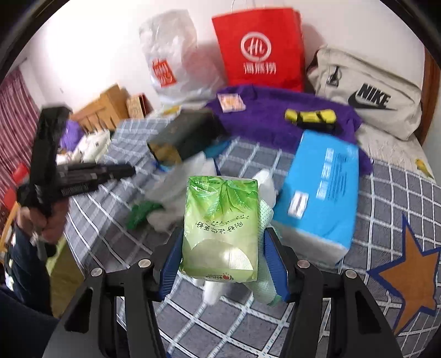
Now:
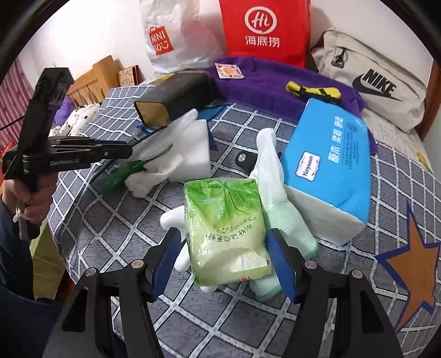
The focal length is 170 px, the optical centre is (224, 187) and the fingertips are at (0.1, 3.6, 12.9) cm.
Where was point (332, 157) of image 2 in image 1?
[320, 192]
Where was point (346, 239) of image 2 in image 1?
[335, 260]
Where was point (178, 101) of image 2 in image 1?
[187, 141]
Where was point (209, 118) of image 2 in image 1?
[216, 155]
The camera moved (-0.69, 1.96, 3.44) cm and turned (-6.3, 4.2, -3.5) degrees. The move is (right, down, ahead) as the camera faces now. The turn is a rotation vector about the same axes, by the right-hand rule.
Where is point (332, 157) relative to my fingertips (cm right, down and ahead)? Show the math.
Same point in image 1: (320, 192)
Lens distortion: too large to triangulate
Estimated depth ≈ 11.9 cm
Right of the camera ≈ 9.1 cm
Down from the camera ≈ -2.5 cm
Offset = (right, down, depth) − fingertips = (9.1, -2.5, 11.9) − (0.1, 3.6, 12.9) = (9.0, -6.1, -1.0) cm
Would the fingertips close on that exact spot? no
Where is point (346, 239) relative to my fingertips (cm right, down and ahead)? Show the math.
Same point in image 1: (335, 260)
Lens distortion: noticeable, but triangulation still works here
Corrected for the turn = (335, 260) rotated by (6.3, -4.2, 3.5) degrees = (310, 242)
Disparity in x = 310 − 346 = -36 px
Pixels from centre = 310 − 224 = 86 px
Depth = (focal length × move right − pixels from centre × move ahead) ÷ disparity = (170 × (-0.69) − 86 × 3.44) ÷ (-36) = (-117.3 − 295.84) ÷ (-36) = -413.14 ÷ (-36) = 11.5 cm
Right of the camera ≈ 10.7 cm
Down from the camera ≈ 4.5 cm
Offset = (right, down, depth) − fingertips = (10.7, 4.5, 11.5) − (0.1, 3.6, 12.9) = (10.6, 0.9, -1.4) cm
Would the fingertips close on that exact spot? no
